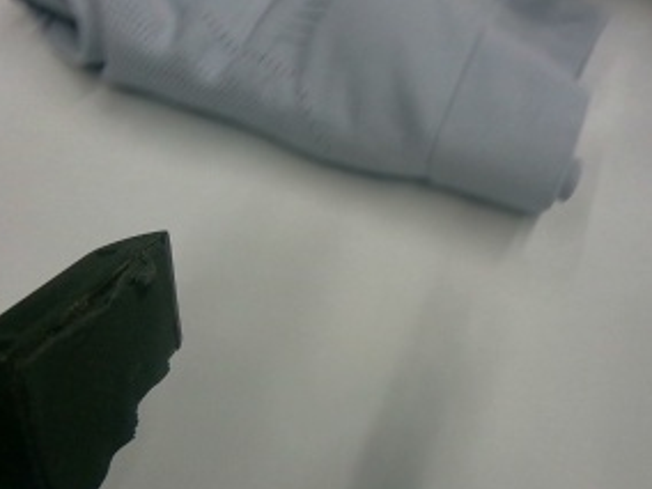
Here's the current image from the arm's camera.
[request] Range to pixel [352, 274] (cm)? Format: JSON
[reply] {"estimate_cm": 22.4}
[request] how far pixel [352, 274] from the folded garment at [350, 86]
(in cm) Format: JSON
[reply] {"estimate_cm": 8.7}
[request] farther from camera: the folded garment at [350, 86] than pixel [138, 92]? Format: JSON
[reply] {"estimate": false}
[request] What depth would a depth sensor at the camera report for pixel [542, 311] (cm)? Format: JSON
[reply] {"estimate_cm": 21.0}
[request] Out of pixel [200, 396] and pixel [10, 28], which one is the farther away? Format: JSON
[reply] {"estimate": "pixel [10, 28]"}
